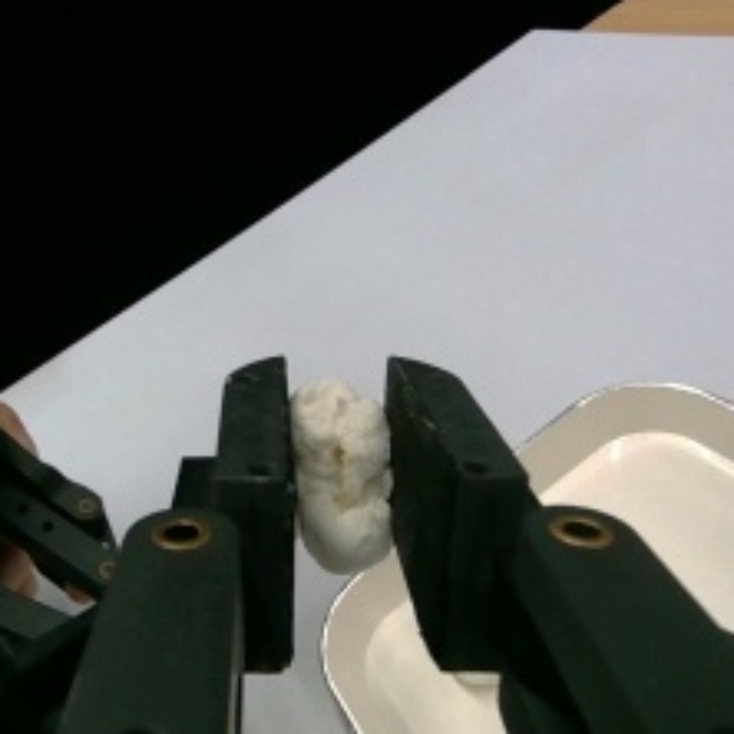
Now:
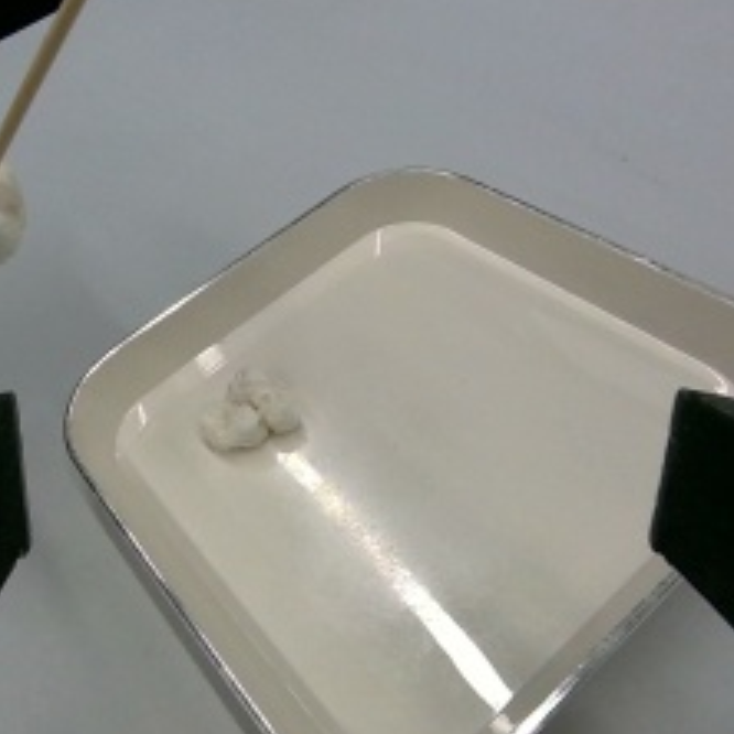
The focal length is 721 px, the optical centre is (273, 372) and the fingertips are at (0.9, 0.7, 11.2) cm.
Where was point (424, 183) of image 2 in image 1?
[665, 396]
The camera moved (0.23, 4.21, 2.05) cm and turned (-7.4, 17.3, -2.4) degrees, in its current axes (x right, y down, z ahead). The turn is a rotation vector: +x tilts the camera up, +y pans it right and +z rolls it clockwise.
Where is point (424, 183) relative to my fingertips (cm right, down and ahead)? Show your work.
Same point in image 1: (665, 396)
Lens distortion: small
Corrected for the turn = (665, 396) rotated by (7.4, -17.3, 2.4) degrees = (417, 315)
Disparity in y = 315 − 183 = 132 px
Pixels from centre = 315 − 372 = -57 px
Depth = (focal length × move down − pixels from centre × move ahead) ÷ disparity = (721 × 4.21 − (-57) × 2.05) ÷ 132 = (3035.41 − (-116.85)) ÷ 132 = 3152.26 ÷ 132 = 23.9 cm
Right of the camera = (x − centre x) × depth ÷ focal length = (424 − 273) × 23.9 ÷ 721 = 5.0 cm
Down from the camera = (y − centre y) × depth ÷ focal length = (183 − 372) × 23.9 ÷ 721 = -6.3 cm
From the fingertips = (right, down, depth) − fingertips = (5.0, -6.3, 23.9) − (0.9, 0.7, 11.2) = (4.1, -7.0, 12.7) cm
Is that point where the fingertips would close? no
